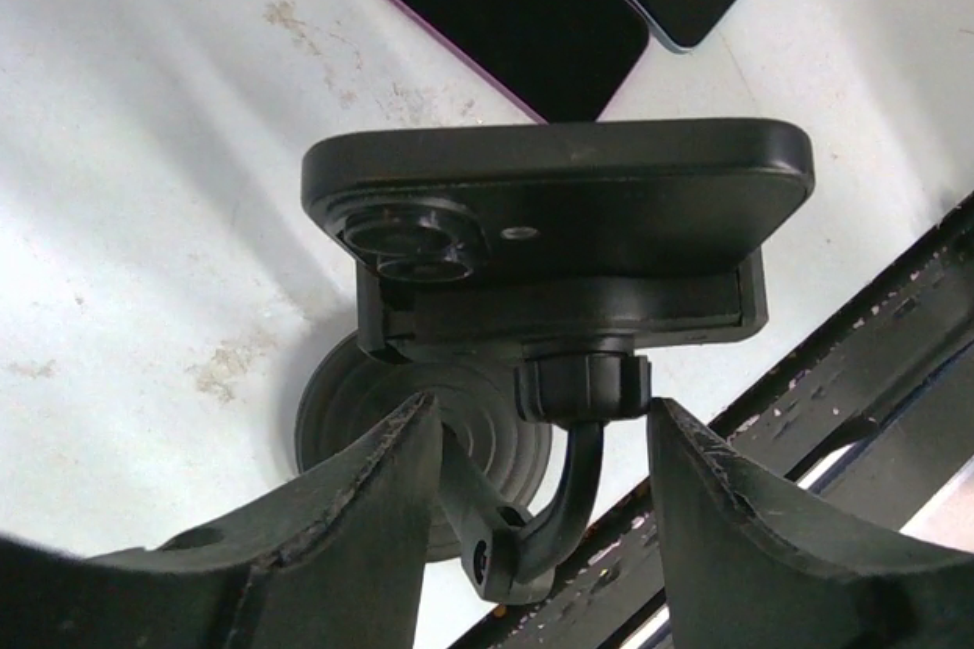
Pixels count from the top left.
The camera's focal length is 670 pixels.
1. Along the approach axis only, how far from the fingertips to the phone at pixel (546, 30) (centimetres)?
approximately 21.2 cm
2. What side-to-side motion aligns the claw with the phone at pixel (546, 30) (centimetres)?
0.2 cm right
